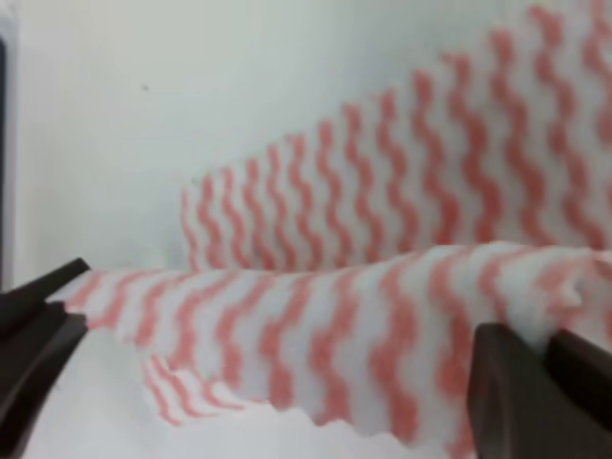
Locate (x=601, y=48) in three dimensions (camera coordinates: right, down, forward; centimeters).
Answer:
(9.0, -5.8, 17.1)

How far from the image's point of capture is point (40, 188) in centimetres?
38.3

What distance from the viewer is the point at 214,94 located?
0.912ft

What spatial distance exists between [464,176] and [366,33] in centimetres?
7.2

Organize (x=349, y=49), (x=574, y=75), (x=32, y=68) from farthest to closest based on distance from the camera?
(x=32, y=68) → (x=349, y=49) → (x=574, y=75)

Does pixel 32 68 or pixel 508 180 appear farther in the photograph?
pixel 32 68

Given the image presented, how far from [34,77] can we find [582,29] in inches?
13.62

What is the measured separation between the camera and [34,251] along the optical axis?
0.38 meters

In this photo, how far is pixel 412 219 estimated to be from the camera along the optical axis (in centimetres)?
20.4

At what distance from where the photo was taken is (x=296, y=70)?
0.25 meters

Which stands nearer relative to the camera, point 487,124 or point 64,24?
point 487,124

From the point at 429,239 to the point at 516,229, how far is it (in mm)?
29

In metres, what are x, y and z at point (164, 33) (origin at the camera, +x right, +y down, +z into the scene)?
(-0.068, -0.111, 0.306)

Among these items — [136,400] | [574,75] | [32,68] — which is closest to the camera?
[574,75]

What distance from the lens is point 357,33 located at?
0.23 meters

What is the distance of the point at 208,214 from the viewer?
10.79 inches

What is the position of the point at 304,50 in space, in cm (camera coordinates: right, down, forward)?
(0.4, -8.2, 24.4)

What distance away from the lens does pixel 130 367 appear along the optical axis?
30.8 centimetres

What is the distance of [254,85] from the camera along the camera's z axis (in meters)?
0.26

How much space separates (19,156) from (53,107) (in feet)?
0.17

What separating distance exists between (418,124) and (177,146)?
135mm

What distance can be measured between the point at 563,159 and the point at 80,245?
0.27m
